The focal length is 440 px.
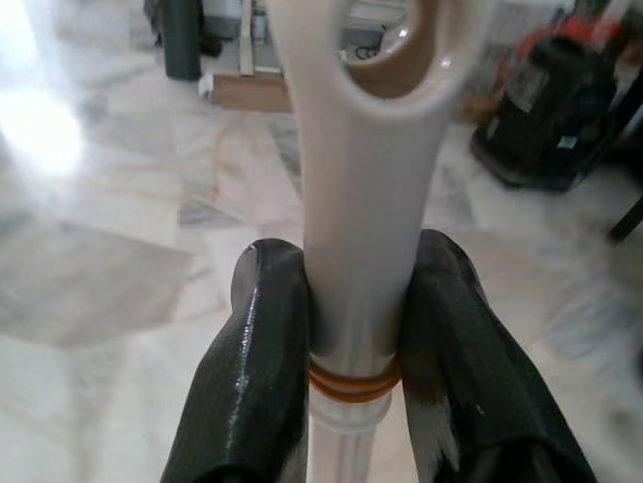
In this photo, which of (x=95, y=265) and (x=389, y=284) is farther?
(x=95, y=265)

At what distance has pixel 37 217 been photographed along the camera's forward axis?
1.037 m

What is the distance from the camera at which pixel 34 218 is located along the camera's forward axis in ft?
3.387

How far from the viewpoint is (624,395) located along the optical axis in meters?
0.943

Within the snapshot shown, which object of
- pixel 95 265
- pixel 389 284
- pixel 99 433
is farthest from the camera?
pixel 95 265

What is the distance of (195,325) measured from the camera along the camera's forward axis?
2.994ft

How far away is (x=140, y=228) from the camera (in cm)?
106.3

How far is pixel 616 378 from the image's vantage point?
97.2cm

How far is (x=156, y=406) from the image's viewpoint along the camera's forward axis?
0.803 m

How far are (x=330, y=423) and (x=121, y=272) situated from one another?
3.176 ft

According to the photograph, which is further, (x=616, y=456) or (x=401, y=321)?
(x=616, y=456)

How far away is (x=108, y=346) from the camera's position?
0.859 meters

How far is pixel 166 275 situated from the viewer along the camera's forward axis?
0.982 metres

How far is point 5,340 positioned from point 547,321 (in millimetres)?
1163

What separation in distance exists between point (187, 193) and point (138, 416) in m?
0.582

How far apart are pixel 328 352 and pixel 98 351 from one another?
2.941ft

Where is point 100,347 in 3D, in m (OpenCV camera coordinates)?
(-0.428, 0.206, 0.855)

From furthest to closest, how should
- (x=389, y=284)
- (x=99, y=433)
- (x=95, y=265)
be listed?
(x=95, y=265)
(x=99, y=433)
(x=389, y=284)

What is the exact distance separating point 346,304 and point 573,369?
3.533 ft

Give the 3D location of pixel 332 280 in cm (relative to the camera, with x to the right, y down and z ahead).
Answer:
(0.2, 0.7, 7.8)

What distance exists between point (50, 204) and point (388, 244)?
1.205m

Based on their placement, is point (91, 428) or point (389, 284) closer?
point (389, 284)

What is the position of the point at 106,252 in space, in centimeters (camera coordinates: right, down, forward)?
(-48.6, 2.4, 99.9)
